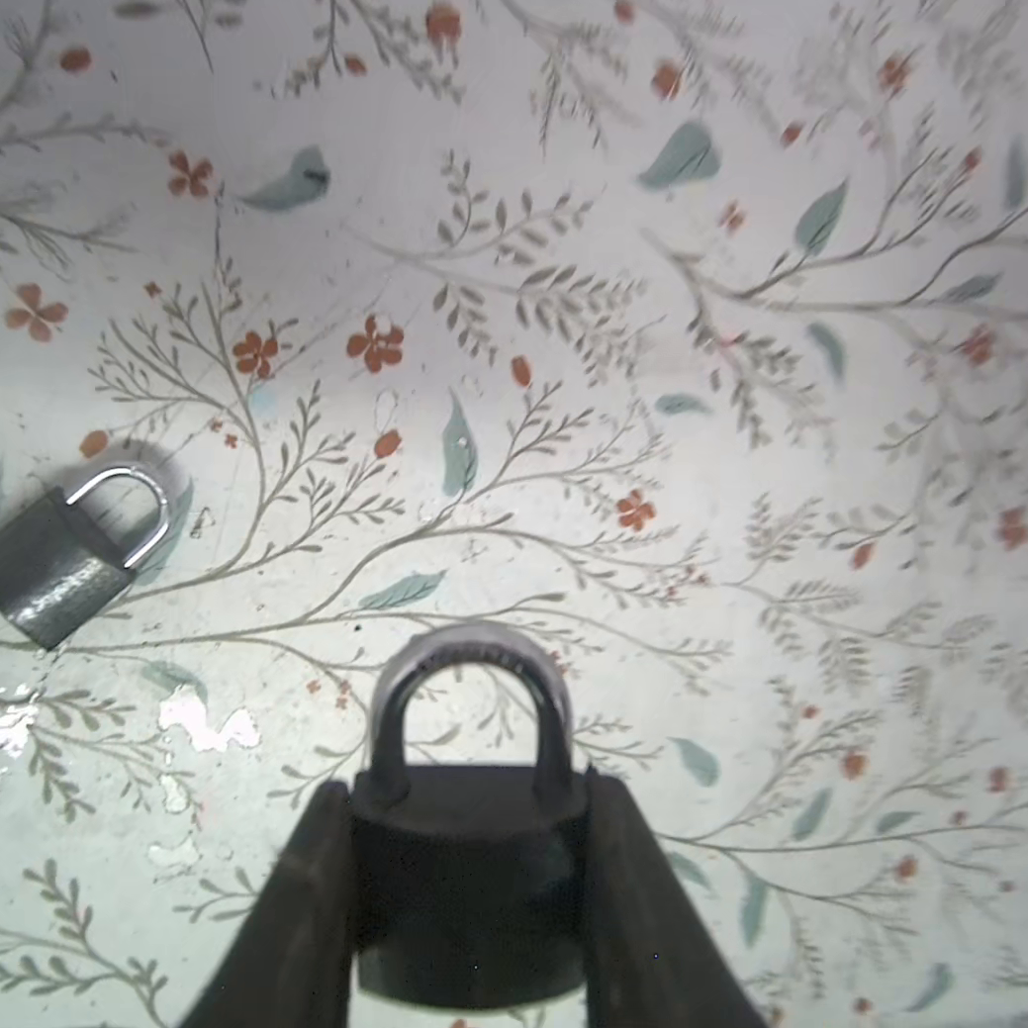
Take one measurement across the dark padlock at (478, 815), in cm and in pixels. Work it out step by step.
Real size ≈ 2.9 cm
Endpoints: (353, 821), (585, 811)
Size in the image = √((585 - 353)² + (821 - 811)²) = 232 px
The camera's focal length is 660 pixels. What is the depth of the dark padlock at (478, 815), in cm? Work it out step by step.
Depth = focal length × real size / size in the image = 660 × 2.9 / 232 = 8.2 cm
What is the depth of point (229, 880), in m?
0.207
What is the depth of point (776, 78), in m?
0.236
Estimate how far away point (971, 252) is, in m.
0.265
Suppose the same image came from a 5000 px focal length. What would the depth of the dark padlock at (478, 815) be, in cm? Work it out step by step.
Depth = focal length × real size / size in the image = 5000 × 2.9 / 232 = 62.5 cm
